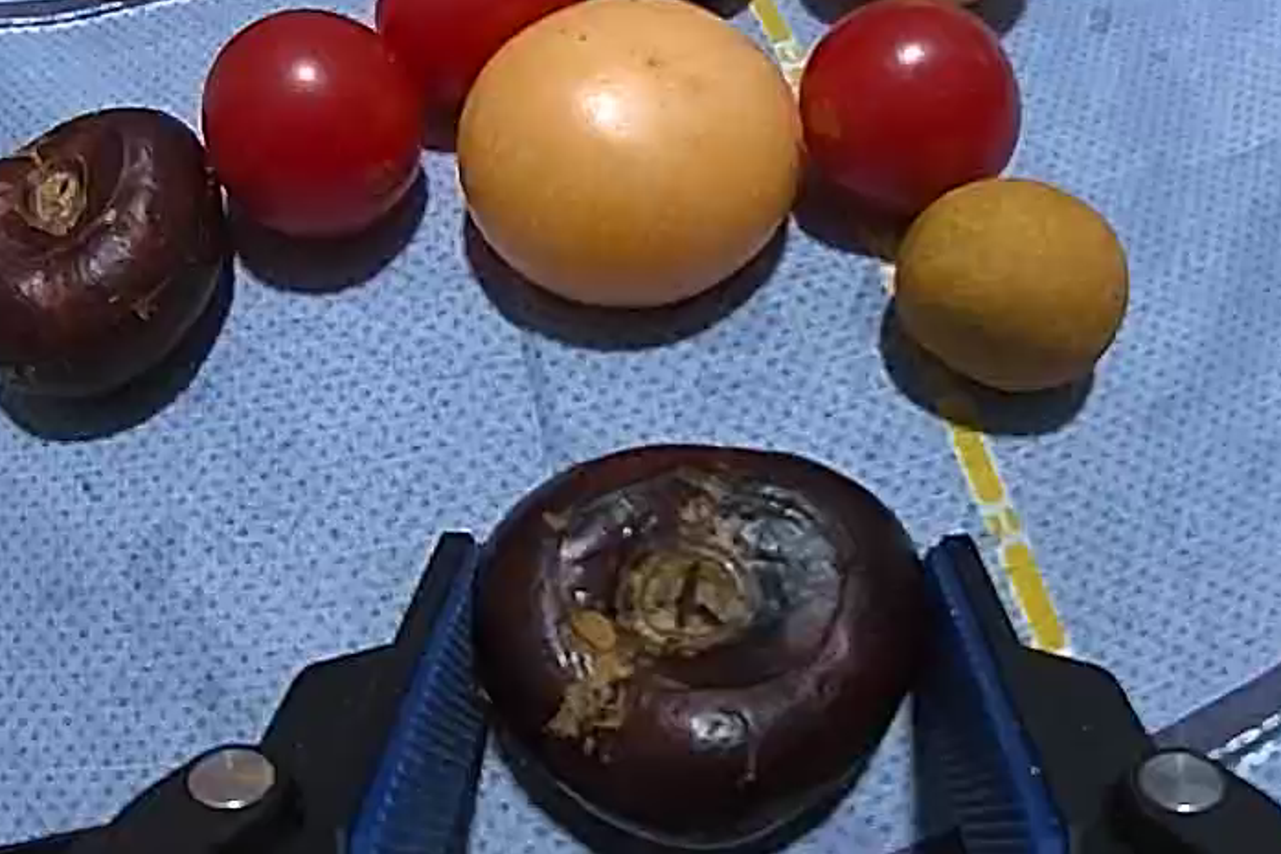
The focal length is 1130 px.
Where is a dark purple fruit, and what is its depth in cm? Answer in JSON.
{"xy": [693, 625], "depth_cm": 10.4}
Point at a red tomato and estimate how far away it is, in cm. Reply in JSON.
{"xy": [315, 111], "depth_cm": 13.4}
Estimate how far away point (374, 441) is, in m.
0.137
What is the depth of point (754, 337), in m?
0.147
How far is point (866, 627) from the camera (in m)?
0.104
